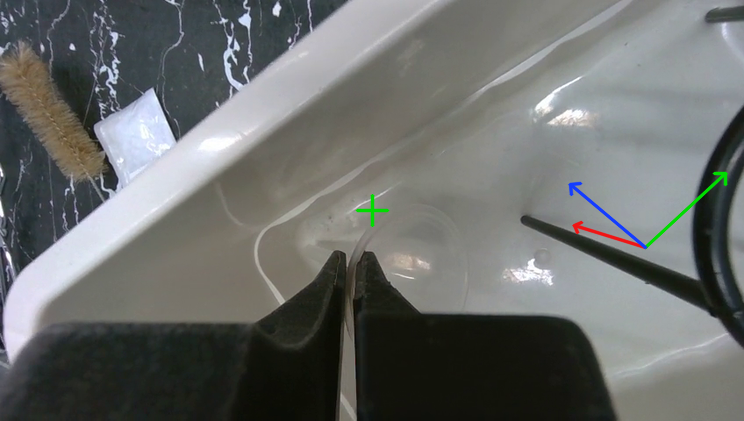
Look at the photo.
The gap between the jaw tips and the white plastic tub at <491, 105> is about 10.9 centimetres.
